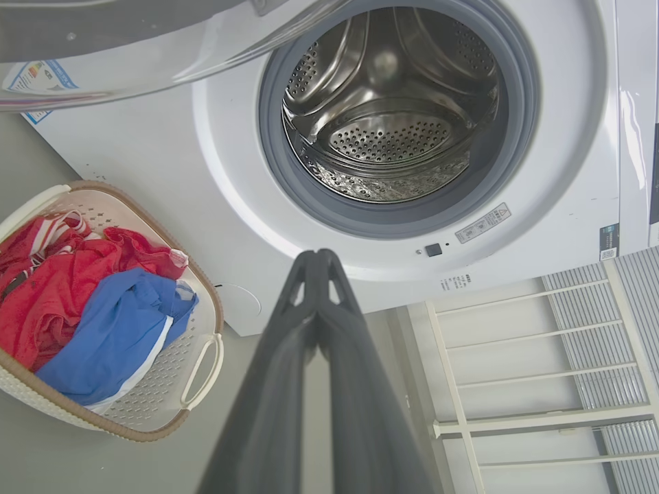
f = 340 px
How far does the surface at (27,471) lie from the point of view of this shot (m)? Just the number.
0.391

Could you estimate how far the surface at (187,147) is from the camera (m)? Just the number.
0.456

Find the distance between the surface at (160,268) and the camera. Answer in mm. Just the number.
497

